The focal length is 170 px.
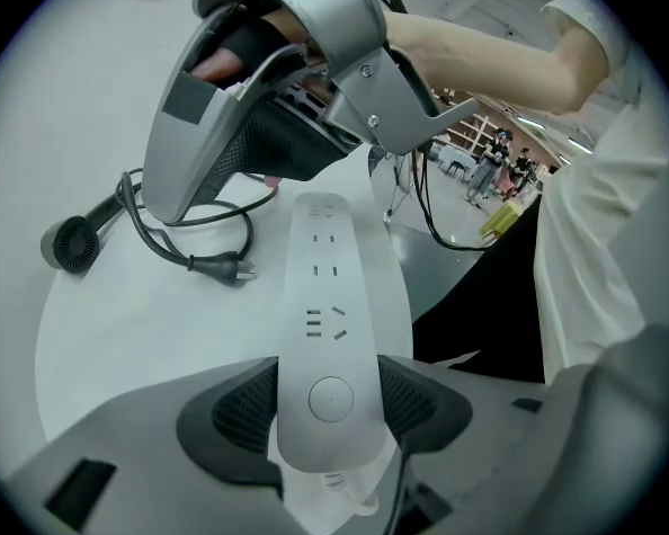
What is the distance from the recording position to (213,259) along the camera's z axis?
131mm

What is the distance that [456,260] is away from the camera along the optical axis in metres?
1.267

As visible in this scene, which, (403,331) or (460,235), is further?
(460,235)

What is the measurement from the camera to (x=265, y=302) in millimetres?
132

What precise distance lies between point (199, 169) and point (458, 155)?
4678mm

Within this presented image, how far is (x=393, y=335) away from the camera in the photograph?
12.9cm

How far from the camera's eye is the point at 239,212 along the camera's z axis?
7.07 inches

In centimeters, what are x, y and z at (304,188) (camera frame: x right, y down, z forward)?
(-4.2, -11.4, 23.2)

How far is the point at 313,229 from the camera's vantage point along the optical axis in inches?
4.97

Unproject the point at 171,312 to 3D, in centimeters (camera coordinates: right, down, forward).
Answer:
(-14.2, 3.8, 11.0)

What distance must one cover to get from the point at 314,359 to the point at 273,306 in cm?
6.4

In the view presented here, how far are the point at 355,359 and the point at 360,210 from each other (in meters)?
0.184

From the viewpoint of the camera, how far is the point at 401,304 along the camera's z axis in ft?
0.477

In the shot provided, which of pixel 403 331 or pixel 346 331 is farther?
pixel 403 331

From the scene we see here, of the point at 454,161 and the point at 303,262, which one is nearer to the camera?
the point at 303,262

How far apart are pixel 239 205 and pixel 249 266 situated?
10.5 centimetres

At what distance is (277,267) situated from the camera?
153mm

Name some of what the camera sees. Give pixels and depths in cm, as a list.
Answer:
- power strip [331, 327]: 9.6 cm
